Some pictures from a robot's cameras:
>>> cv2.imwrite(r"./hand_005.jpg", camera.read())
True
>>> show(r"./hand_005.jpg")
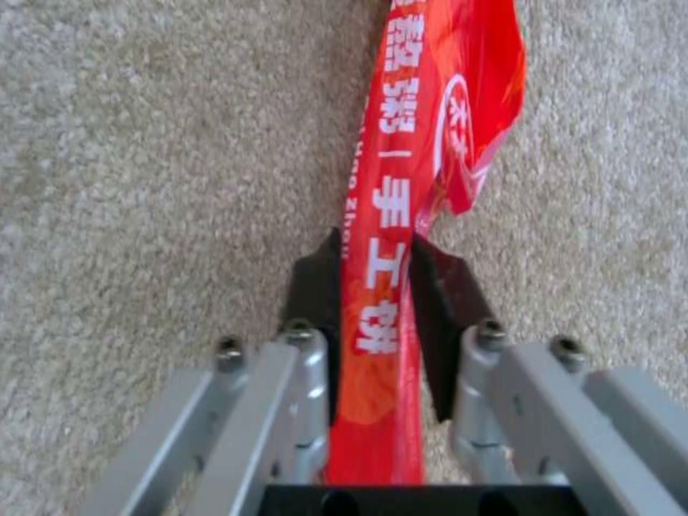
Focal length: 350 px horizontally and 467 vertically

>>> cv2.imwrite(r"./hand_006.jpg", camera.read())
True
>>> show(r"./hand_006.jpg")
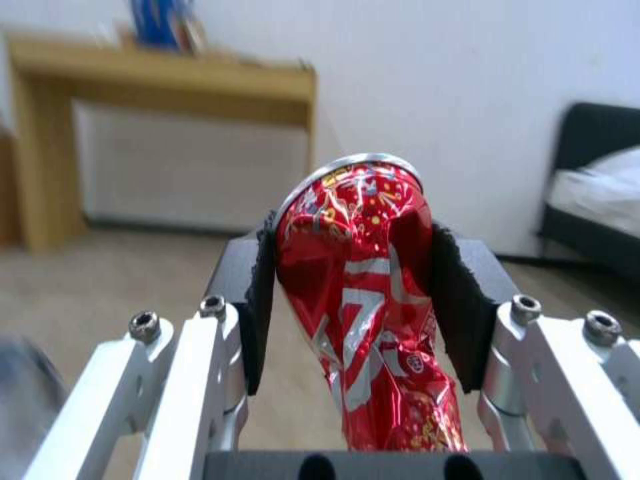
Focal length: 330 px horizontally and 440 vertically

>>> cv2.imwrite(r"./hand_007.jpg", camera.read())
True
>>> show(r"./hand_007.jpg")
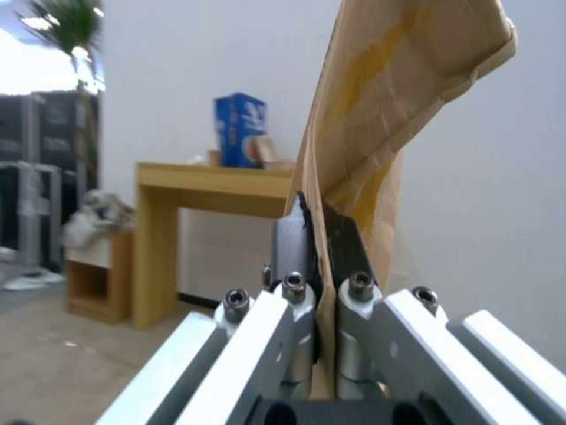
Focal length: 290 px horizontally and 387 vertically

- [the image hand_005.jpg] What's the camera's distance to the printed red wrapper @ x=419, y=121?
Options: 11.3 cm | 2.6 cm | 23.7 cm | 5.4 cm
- 11.3 cm
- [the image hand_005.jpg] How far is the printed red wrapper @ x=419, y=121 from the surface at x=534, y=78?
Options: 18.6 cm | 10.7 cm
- 10.7 cm
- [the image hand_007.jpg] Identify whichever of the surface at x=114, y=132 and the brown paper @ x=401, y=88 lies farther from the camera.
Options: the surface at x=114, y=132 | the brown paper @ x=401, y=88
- the surface at x=114, y=132
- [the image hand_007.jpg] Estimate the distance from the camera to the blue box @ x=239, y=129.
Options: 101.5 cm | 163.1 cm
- 163.1 cm
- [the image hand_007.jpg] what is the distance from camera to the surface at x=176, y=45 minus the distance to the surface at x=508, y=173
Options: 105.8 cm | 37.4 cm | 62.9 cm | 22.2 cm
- 62.9 cm
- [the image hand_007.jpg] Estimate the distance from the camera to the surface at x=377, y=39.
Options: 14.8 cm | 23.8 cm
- 14.8 cm
